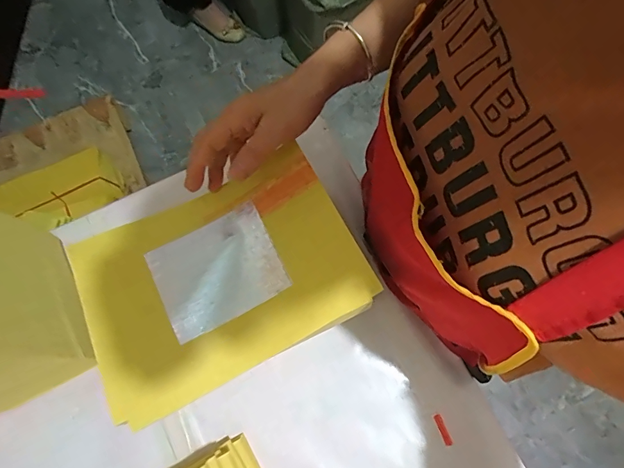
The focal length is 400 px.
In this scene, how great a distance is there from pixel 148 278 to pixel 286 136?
0.566ft

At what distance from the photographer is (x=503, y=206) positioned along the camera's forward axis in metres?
0.197

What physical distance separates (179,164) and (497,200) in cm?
150.7

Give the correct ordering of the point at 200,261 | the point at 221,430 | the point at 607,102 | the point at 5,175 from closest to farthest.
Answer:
1. the point at 607,102
2. the point at 200,261
3. the point at 221,430
4. the point at 5,175

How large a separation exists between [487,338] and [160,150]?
1.503 m

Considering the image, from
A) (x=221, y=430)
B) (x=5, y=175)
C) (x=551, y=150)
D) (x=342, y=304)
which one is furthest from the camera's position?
(x=5, y=175)

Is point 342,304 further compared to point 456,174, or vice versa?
point 342,304

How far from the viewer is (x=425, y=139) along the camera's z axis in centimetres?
23.7

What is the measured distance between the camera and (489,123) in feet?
0.649

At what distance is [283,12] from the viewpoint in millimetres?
1550

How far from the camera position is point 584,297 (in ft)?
0.565

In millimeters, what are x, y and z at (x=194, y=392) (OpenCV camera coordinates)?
(-94, 127, 328)

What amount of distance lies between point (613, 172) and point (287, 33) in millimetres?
1681

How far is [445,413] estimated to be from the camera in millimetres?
432

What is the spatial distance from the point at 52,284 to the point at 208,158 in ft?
1.000

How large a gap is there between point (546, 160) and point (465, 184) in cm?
4.5

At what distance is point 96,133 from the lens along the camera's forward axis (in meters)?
1.473

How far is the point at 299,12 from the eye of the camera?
1580 mm

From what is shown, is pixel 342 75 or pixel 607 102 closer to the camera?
pixel 607 102

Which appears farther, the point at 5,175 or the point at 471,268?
the point at 5,175

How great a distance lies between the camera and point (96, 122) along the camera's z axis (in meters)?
1.442

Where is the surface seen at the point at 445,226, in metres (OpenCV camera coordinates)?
(0.079, -0.004, 0.236)

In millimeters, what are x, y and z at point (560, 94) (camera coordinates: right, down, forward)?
(103, -57, 163)
